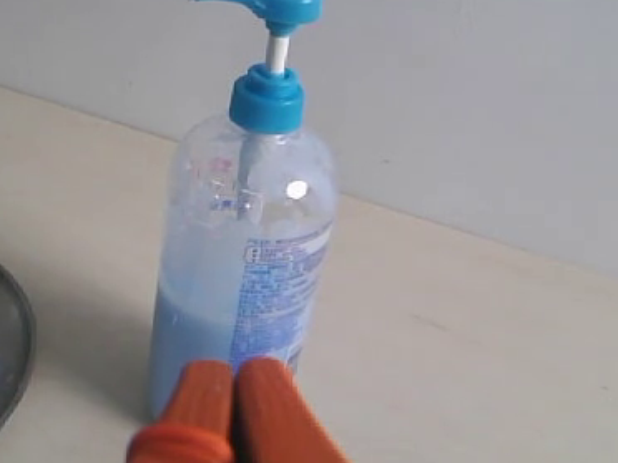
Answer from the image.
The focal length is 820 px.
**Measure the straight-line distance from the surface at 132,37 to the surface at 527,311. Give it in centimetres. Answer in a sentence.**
In the real scene, the surface at 132,37 and the surface at 527,311 are separated by 40.4 cm, point to point.

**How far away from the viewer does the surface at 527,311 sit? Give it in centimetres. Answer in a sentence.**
The estimated depth of the surface at 527,311 from the camera is 64.1 cm.

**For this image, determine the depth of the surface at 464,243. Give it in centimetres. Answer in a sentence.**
The camera sees the surface at 464,243 at a depth of 70.4 cm.

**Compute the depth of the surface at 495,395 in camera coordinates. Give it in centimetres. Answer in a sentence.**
The distance between the lens and the surface at 495,395 is 55.7 cm.

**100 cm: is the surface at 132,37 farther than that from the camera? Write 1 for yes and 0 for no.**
0

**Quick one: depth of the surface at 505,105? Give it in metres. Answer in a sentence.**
The distance from the camera to the surface at 505,105 is 0.646 m.

